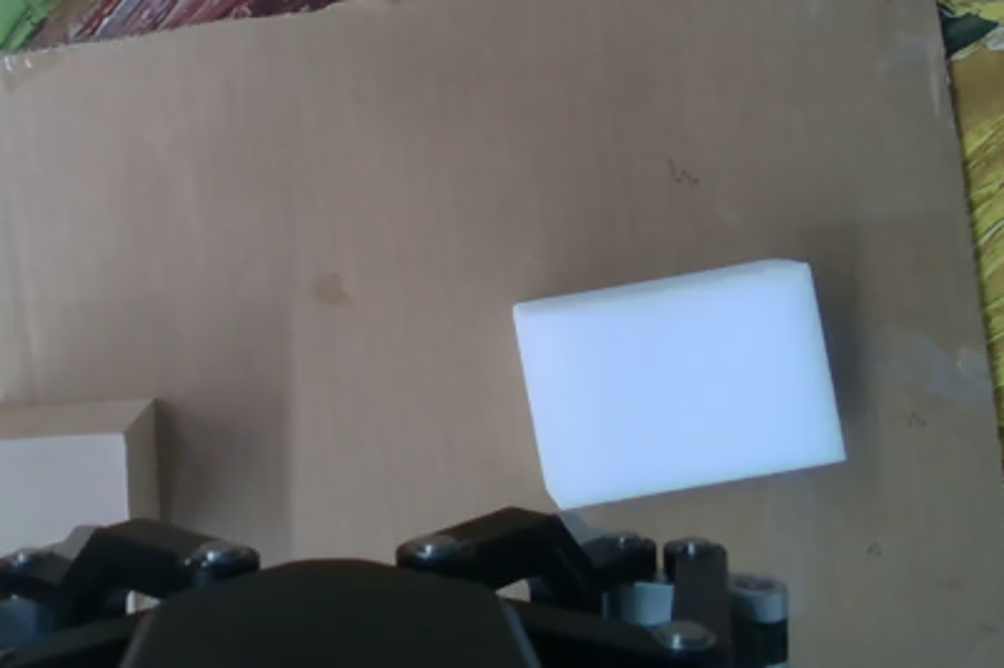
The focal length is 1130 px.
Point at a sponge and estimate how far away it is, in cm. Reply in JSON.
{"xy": [677, 366], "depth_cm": 38.4}
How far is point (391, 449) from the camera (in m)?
0.417
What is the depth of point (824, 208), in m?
0.422
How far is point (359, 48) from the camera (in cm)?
42.0
